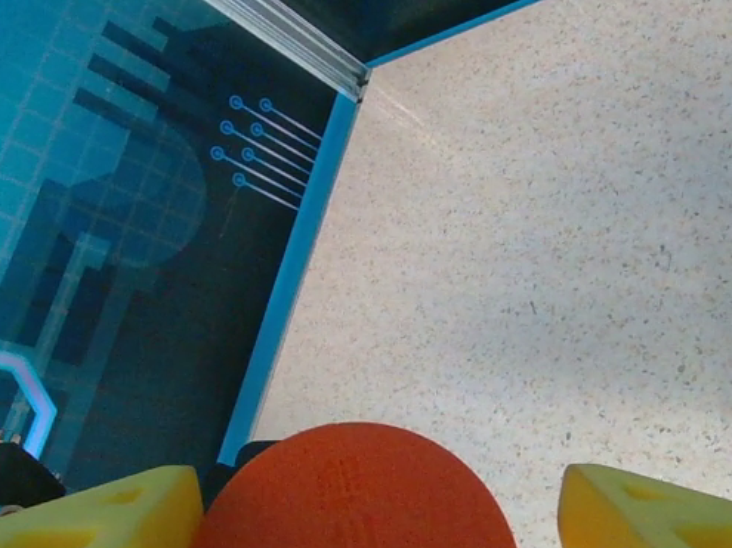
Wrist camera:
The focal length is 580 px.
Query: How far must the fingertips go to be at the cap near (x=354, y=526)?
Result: 0.8 cm
